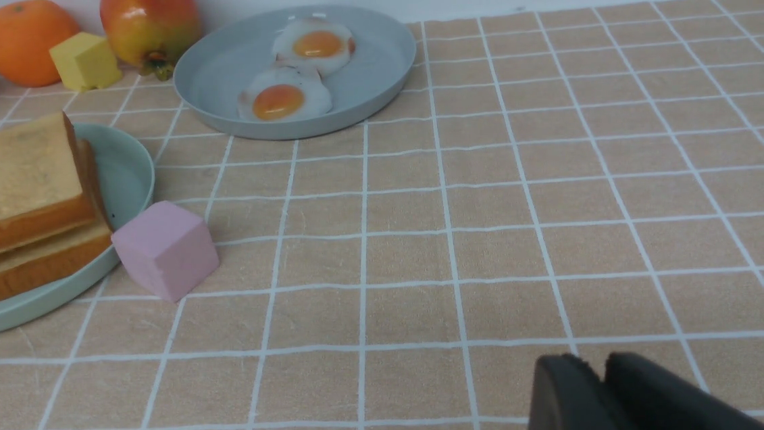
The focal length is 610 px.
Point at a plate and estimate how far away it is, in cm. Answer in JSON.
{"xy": [227, 57], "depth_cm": 51.6}
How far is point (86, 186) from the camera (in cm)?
33.4
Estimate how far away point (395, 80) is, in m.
0.43
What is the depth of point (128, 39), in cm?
48.4
